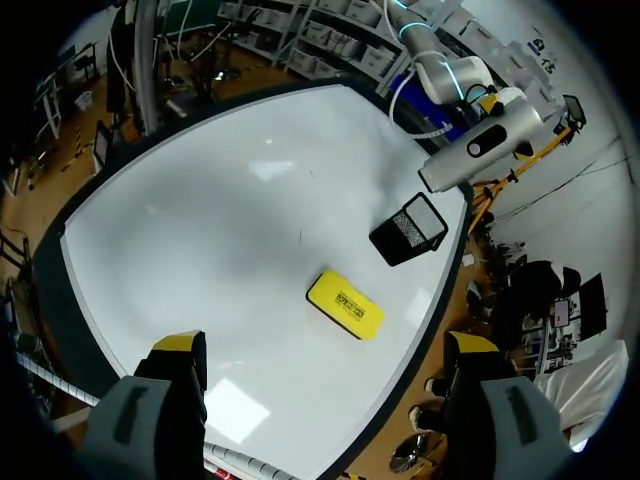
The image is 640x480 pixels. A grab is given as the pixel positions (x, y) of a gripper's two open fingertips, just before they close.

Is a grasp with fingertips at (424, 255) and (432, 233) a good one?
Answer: No

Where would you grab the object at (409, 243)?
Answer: [[394, 208], [427, 255]]

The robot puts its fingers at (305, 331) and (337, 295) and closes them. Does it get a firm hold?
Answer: No

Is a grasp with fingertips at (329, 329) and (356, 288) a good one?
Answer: Yes

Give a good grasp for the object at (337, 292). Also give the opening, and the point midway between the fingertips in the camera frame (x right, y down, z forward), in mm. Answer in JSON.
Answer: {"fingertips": [[328, 334], [353, 281]], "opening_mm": 87, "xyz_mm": [22, 86, 285]}

